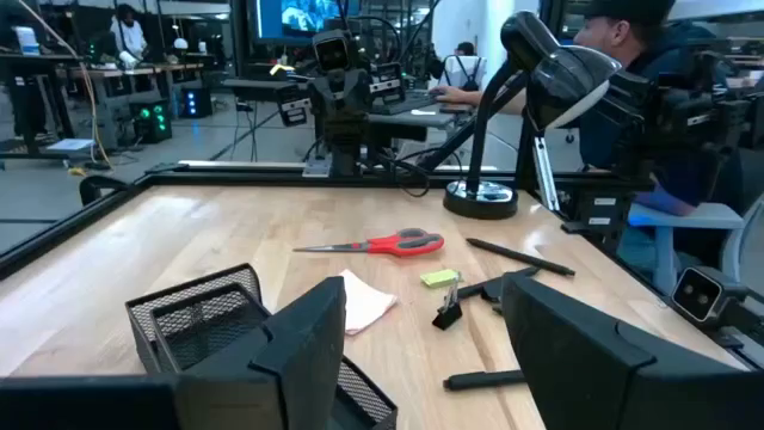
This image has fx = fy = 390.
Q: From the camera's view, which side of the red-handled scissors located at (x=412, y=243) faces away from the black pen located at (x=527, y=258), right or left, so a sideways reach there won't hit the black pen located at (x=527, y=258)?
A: left
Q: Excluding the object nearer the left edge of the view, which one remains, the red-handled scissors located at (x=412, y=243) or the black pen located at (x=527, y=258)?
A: the black pen
